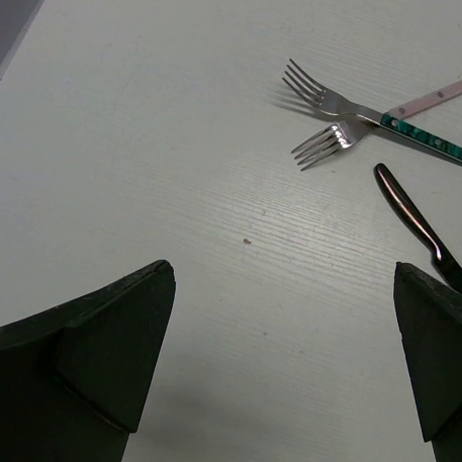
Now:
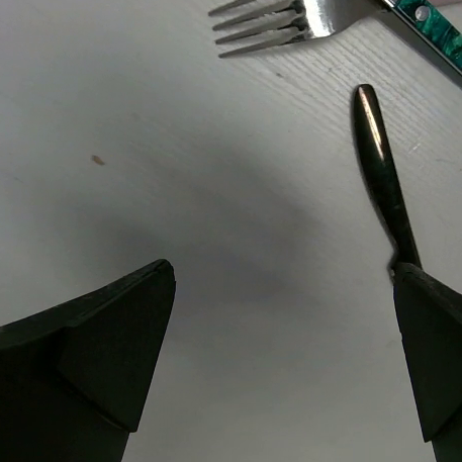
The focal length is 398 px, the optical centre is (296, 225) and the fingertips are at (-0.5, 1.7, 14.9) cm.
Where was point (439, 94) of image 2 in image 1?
[418, 159]
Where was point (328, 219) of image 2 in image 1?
[385, 243]
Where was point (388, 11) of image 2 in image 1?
[378, 127]
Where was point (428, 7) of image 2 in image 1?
[396, 120]
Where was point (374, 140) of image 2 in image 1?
[394, 189]
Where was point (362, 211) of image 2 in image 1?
[403, 233]
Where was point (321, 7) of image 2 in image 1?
[344, 134]
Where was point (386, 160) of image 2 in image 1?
[405, 198]
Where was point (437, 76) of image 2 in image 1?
[413, 151]
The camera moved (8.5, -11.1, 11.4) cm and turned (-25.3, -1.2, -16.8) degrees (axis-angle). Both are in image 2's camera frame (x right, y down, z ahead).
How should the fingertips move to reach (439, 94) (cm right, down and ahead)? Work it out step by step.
Match in image 1: (418, 159)
Lens distortion: small
With the camera's turn undone = (418, 159) rotated by (25.3, 1.2, 16.8) degrees = (494, 2)
Disparity in y = 2 - 94 = -92 px
Pixels from centre = 2 - 225 = -223 px
Depth = (focal length * move down - pixels from centre * move ahead) / disparity = (398 * (-11.1) - (-223) * 11.4) / (-92) = (-4417.8 - (-2542.2)) / (-92) = -1875.6 / (-92) = 20.4 cm
Right of the camera = (x - centre x) * depth / focal length = (439 - 296) * 20.4 / 398 = 7.3 cm
Down from the camera = (y - centre y) * depth / focal length = (94 - 225) * 20.4 / 398 = -6.7 cm
Offset = (right, down, depth) - fingertips = (7.3, -6.7, 20.4) - (-0.5, 1.7, 14.9) = (7.8, -8.4, 5.5) cm
Between the fingers? no
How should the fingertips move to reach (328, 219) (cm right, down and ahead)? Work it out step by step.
Match in image 1: (385, 243)
Lens distortion: small
With the camera's turn undone = (385, 243) rotated by (25.3, 1.2, 16.8) degrees = (417, 90)
Disparity in y = 90 - 219 = -129 px
Pixels from centre = 90 - 225 = -135 px
Depth = (focal length * move down - pixels from centre * move ahead) / disparity = (398 * (-11.1) - (-135) * 11.4) / (-129) = (-4417.8 - (-1539)) / (-129) = -2878.8 / (-129) = 22.3 cm
Right of the camera = (x - centre x) * depth / focal length = (328 - 296) * 22.3 / 398 = 1.8 cm
Down from the camera = (y - centre y) * depth / focal length = (219 - 225) * 22.3 / 398 = -0.3 cm
Offset = (right, down, depth) - fingertips = (1.8, -0.3, 22.3) - (-0.5, 1.7, 14.9) = (2.3, -2.0, 7.4) cm
Between the fingers? no
